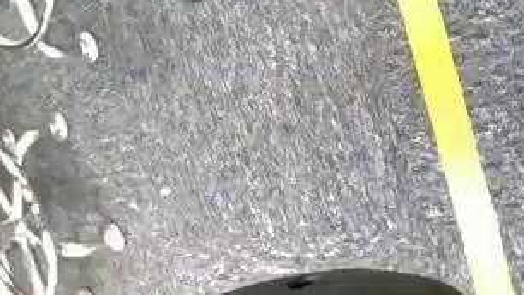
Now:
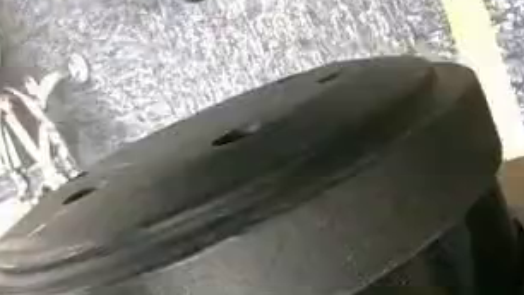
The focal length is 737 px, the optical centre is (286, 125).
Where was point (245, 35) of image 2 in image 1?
[230, 114]
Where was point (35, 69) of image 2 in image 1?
[14, 123]
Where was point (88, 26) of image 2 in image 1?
[72, 87]
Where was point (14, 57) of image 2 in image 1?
out of view
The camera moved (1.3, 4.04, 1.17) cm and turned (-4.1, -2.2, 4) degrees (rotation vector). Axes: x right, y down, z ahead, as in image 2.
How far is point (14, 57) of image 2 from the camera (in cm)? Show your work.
Same point in image 1: out of view, so can't triangulate
Depth: about 153.5 cm
